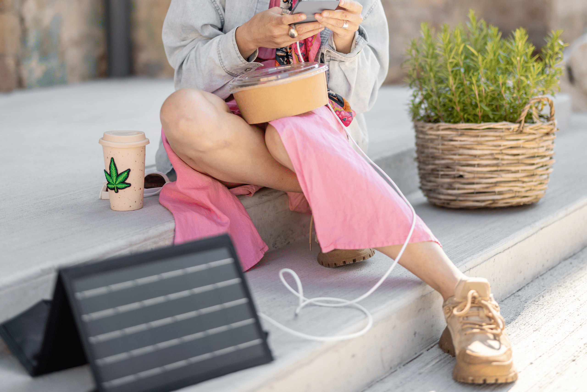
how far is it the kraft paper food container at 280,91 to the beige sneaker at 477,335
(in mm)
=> 543
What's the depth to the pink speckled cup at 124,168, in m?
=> 1.618
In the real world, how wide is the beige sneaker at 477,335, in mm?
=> 115
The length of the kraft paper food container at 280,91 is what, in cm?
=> 16.4
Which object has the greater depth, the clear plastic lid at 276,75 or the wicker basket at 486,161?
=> wicker basket
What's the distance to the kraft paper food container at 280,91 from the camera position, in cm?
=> 153.1
